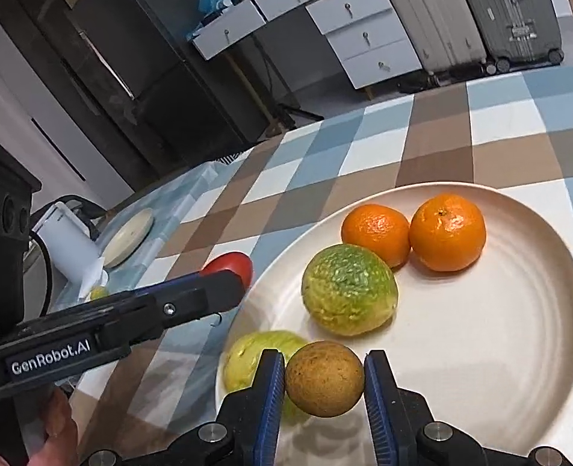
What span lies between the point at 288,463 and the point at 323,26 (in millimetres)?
1711

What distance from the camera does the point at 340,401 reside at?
0.370 ft

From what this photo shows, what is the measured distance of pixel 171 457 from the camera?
68mm

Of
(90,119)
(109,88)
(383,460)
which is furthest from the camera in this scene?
(90,119)

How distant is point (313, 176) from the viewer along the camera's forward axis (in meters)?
0.382

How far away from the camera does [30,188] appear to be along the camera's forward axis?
18.2 centimetres

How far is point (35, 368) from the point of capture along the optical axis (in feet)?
0.355

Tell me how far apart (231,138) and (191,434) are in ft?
7.006

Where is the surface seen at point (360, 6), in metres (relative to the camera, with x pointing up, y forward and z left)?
(0.991, 1.365, -0.292)

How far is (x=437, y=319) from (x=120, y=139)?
9.126 feet

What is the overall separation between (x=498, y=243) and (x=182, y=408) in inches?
9.28

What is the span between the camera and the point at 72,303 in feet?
2.921

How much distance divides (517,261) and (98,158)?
3150 millimetres

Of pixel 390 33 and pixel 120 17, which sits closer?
pixel 390 33

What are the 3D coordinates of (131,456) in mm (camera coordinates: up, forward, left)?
(-166, 228, 125)

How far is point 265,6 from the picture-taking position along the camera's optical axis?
148.6 centimetres

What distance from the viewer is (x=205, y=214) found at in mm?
478

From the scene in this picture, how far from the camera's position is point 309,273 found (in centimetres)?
19.1

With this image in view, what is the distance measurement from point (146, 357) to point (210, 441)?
0.890ft

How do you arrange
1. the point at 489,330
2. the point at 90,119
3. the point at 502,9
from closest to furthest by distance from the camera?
1. the point at 489,330
2. the point at 502,9
3. the point at 90,119

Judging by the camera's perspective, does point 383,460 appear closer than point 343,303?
Yes

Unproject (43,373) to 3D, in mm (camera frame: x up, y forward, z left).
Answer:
(-49, 110, 93)

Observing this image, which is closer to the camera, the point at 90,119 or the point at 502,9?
the point at 502,9
